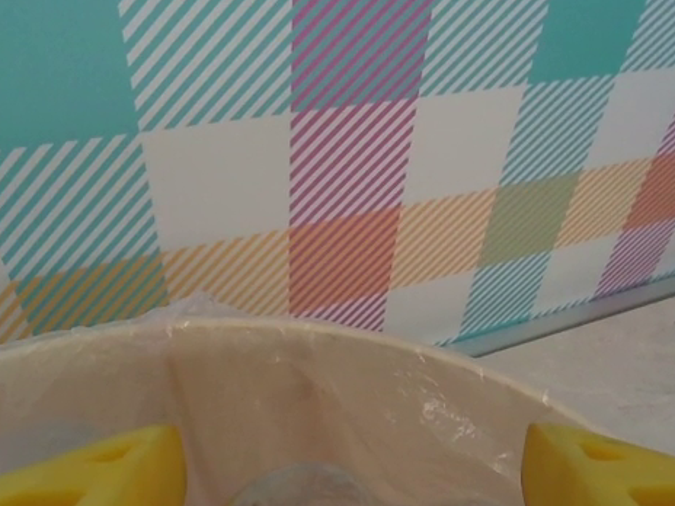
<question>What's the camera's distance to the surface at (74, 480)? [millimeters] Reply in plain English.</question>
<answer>The surface at (74, 480) lies at roughly 73 millimeters from the camera.</answer>
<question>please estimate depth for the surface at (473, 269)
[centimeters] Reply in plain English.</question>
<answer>Along the camera's viewing axis, the surface at (473, 269) is 51.1 centimeters out.</answer>
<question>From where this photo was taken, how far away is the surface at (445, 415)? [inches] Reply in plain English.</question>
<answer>Relative to the camera, the surface at (445, 415) sits at a depth of 6.3 inches.</answer>
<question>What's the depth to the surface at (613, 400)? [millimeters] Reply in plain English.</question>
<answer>The surface at (613, 400) has a depth from the camera of 506 millimeters.</answer>
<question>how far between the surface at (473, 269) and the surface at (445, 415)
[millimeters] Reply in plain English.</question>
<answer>The surface at (473, 269) and the surface at (445, 415) sit about 364 millimeters from each other.</answer>
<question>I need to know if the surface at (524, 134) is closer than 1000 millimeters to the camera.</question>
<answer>Yes.</answer>
